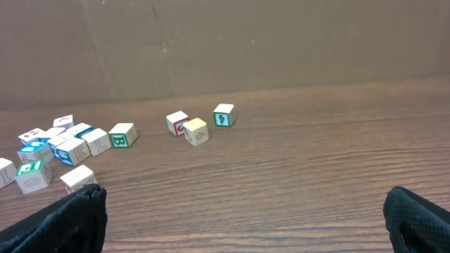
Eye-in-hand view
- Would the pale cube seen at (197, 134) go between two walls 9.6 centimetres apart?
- Yes.
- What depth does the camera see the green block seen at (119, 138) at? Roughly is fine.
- 46 centimetres.
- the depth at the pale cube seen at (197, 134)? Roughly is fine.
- 45 centimetres.
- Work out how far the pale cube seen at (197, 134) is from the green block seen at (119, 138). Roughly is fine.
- 13 centimetres.
